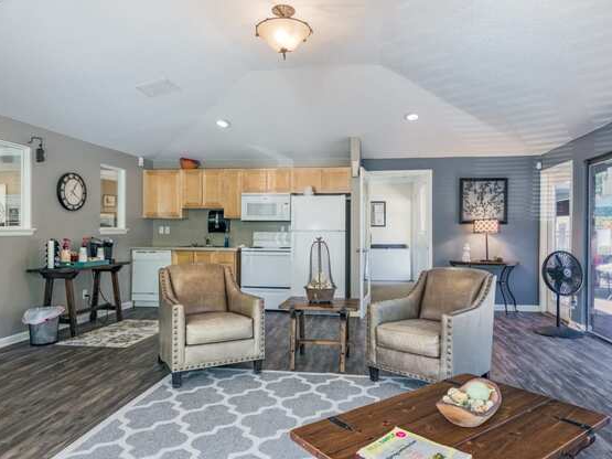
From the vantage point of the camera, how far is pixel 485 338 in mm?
3155

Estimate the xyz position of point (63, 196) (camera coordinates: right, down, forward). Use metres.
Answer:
(-2.84, -0.38, 5.05)

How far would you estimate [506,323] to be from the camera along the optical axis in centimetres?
516

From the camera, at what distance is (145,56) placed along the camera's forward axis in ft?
13.3

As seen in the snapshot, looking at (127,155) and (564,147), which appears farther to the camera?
(127,155)

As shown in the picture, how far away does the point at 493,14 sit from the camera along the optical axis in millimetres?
3080

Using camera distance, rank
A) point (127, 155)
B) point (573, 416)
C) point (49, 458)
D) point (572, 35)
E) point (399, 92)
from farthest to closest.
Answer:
point (127, 155) > point (399, 92) > point (572, 35) > point (49, 458) > point (573, 416)

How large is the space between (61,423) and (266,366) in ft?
5.00

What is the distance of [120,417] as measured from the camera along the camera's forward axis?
2.64 meters

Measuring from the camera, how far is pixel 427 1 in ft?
10.3

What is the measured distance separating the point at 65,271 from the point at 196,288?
1725 millimetres

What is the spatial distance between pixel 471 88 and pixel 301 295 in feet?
11.0

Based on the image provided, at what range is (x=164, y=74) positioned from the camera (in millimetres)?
4422

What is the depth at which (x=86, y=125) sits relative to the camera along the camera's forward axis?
5.05 meters

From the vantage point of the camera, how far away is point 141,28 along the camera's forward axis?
3620 millimetres

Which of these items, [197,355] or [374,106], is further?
[374,106]

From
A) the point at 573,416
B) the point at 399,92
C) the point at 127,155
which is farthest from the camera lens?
the point at 127,155

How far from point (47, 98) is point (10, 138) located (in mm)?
581

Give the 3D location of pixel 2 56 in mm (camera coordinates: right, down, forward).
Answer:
(-2469, -1406, 3524)

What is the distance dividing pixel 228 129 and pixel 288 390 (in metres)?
3.96

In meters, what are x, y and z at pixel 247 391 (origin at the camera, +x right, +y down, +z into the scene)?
(-0.42, 1.16, 3.06)

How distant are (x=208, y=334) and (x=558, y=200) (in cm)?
479

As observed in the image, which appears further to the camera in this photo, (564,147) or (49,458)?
(564,147)
